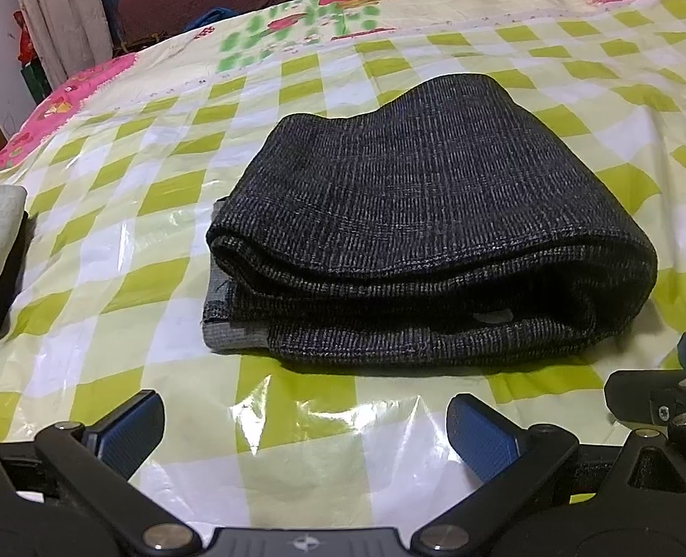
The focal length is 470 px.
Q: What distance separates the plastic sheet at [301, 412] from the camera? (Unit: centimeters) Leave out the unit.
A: 19.1
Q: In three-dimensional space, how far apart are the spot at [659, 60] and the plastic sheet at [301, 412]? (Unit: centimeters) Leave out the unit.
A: 59.5
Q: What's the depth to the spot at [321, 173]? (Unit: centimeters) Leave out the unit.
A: 26.2
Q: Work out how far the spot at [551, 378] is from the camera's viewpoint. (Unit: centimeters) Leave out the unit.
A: 18.3
